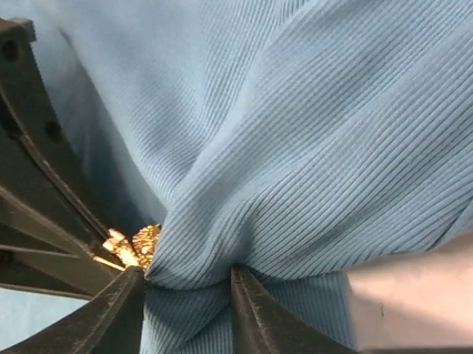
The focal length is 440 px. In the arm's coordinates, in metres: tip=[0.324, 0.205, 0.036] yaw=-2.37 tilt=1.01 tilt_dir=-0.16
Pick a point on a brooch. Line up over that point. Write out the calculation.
Brooch: at (137, 246)
Spot straight below the gripper: (186, 276)
Error right in the picture ≈ -0.028 m
Error up in the picture ≈ 0.007 m
Picture right, in the arm's axes = (cos(yaw), sin(yaw)) = (cos(-2.37), sin(-2.37)) = (-0.717, -0.697)
Picture up, in the arm's axes = (-sin(yaw), cos(yaw)) = (0.697, -0.717)
Move = error right · picture right + error up · picture up = -0.028 · (-0.717, -0.697) + 0.007 · (0.697, -0.717) = (0.025, 0.014) m
Target = tip + move = (0.324, 0.205) + (0.025, 0.014) = (0.349, 0.219) m
Distance to move = √(0.025² + 0.014²) = 0.029 m
Lined up before moving (within 0.02 m)? 0.029 ≥ 0.02, so no
